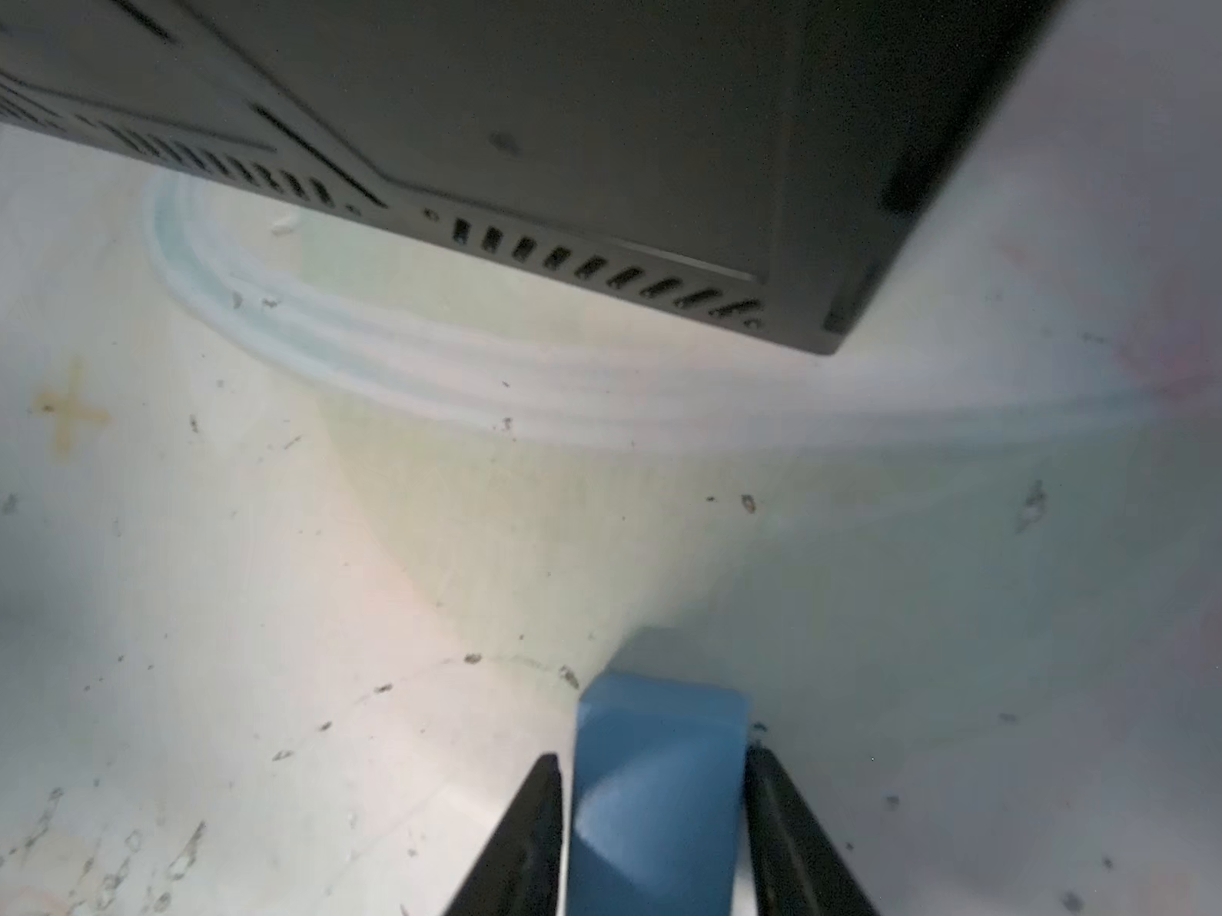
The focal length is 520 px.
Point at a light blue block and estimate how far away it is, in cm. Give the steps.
Location: (662, 735)
Edge pixels: (572, 795), (741, 808)
Size in the image = √((741 − 572)² + (808 − 795)²) = 169 px
True size ≈ 2.7 cm
Distance from the camera = focal length × true size ÷ size in the image = 520 × 2.7 ÷ 169 = 8.3 cm
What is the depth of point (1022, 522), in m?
0.090
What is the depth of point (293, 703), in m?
0.119
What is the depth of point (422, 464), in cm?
11.3
